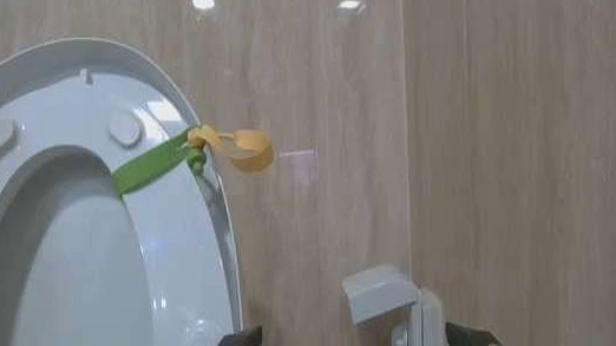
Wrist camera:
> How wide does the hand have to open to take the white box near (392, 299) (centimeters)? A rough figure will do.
8 centimetres.
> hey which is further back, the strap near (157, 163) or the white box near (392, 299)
The white box.
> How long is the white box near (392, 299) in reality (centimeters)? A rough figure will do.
11 centimetres.
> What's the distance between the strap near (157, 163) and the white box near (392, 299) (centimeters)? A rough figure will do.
40 centimetres.
